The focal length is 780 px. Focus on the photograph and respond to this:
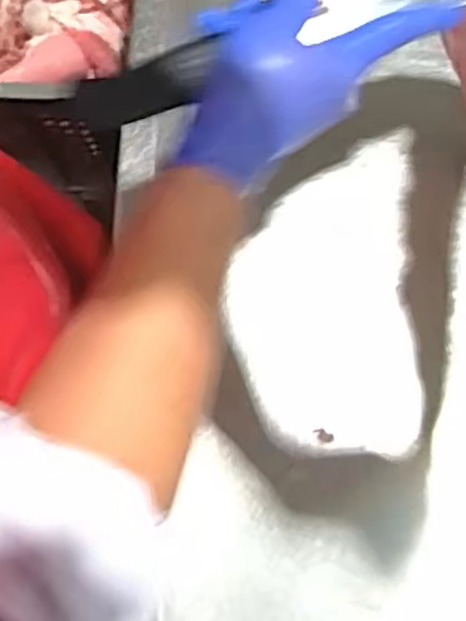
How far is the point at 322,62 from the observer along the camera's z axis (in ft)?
1.28

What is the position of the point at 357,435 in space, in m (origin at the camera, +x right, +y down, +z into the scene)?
(0.091, 0.088, 0.569)

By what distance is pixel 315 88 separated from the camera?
39.3cm

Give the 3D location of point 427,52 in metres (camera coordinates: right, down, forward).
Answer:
(0.167, -0.221, 0.635)

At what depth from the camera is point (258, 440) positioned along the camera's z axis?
56.9 cm

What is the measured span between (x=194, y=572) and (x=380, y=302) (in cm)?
23.3

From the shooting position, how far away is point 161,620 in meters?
0.55

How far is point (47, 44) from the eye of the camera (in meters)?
0.85

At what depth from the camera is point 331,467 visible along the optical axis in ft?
1.85

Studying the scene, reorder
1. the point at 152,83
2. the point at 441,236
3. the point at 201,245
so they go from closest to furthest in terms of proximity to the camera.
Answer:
the point at 201,245
the point at 152,83
the point at 441,236

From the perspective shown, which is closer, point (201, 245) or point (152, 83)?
point (201, 245)

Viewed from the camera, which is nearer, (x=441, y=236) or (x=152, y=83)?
(x=152, y=83)

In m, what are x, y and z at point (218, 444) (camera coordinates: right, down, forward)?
(-0.009, 0.093, 0.570)

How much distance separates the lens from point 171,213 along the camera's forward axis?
0.38m

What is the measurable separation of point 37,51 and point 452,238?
1.696ft

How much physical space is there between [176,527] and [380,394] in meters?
0.17

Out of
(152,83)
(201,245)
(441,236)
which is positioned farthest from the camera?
(441,236)

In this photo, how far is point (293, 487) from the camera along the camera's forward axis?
563mm

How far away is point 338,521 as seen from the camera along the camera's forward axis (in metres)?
0.55

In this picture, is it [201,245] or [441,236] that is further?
[441,236]

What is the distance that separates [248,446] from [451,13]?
0.32m

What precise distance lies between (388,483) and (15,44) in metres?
0.61

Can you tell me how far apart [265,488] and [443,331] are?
0.576 feet
